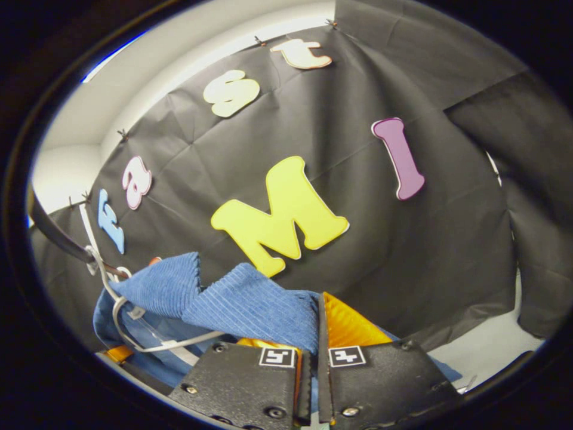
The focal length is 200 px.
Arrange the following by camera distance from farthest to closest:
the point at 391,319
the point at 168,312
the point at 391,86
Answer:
the point at 391,319 → the point at 391,86 → the point at 168,312

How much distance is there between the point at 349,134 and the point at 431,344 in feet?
4.218

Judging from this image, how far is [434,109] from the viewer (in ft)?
1.414

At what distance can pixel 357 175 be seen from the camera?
524mm

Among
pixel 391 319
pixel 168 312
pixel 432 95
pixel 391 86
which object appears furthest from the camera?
pixel 391 319

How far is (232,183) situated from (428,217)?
665 millimetres

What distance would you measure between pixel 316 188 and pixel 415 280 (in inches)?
21.70

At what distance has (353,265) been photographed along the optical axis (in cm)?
54.4

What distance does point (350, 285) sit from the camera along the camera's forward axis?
560 mm

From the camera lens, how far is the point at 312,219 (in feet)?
1.740

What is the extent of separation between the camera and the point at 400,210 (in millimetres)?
528

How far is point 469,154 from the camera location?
1.365ft

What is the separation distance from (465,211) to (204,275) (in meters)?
1.009

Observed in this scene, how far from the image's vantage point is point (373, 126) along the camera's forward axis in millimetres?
501

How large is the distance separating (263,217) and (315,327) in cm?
46.5

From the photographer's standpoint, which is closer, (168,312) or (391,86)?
(168,312)

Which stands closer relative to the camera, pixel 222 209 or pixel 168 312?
pixel 168 312

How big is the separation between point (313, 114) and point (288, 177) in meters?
0.250

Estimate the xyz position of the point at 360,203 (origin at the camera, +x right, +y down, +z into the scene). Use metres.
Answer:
(0.213, -0.037, 0.525)

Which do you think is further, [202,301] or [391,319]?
[391,319]

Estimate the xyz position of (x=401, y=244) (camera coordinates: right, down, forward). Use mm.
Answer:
(378, 111, 545)

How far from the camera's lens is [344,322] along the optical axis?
3.50 inches

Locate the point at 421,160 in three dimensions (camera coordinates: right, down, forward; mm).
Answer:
(452, -218, 513)
